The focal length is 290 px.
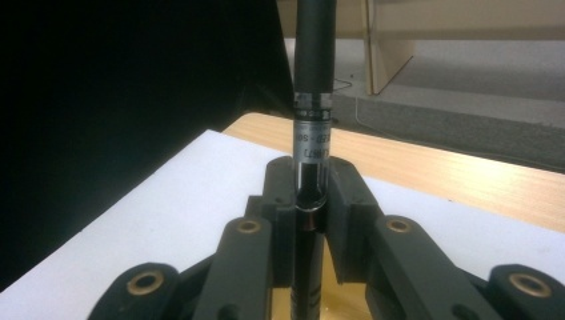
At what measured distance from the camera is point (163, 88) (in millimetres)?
869

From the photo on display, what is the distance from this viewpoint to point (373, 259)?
72mm

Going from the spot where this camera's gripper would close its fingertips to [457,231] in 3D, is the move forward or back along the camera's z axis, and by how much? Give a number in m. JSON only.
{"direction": "forward", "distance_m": 0.156}

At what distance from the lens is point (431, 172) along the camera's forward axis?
0.352m

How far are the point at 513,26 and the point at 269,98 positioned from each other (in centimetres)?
106.5

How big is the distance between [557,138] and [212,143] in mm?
1440

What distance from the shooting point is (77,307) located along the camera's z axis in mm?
305

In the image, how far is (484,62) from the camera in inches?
68.87

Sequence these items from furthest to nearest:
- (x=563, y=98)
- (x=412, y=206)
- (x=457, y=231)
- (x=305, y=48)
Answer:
(x=563, y=98)
(x=412, y=206)
(x=457, y=231)
(x=305, y=48)

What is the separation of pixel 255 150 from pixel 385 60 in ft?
5.020

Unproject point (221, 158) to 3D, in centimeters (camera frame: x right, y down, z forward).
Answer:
(-9.3, -0.3, 44.8)

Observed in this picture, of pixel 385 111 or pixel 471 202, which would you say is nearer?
pixel 471 202

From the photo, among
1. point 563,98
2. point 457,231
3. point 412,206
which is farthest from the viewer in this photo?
point 563,98

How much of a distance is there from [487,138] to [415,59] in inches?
35.32

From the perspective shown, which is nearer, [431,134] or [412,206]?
[412,206]

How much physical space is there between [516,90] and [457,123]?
395mm

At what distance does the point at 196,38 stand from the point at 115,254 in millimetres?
814

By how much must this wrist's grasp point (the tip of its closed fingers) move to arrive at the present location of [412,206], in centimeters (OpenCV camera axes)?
(12.7, 4.2, 18.9)

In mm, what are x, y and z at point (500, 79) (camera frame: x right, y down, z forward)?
(1200, -443, 1580)

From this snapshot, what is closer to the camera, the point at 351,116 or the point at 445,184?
the point at 445,184

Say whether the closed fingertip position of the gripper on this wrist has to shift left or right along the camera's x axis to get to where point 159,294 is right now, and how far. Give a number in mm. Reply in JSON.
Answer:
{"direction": "left", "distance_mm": 32}

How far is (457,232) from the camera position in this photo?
26.7cm

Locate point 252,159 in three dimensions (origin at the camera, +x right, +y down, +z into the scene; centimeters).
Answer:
(-4.4, -0.1, 42.8)

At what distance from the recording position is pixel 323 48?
0.082 meters

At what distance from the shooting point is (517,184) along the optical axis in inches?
12.32

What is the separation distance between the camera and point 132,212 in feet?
1.316

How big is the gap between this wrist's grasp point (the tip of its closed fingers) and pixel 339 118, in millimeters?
1693
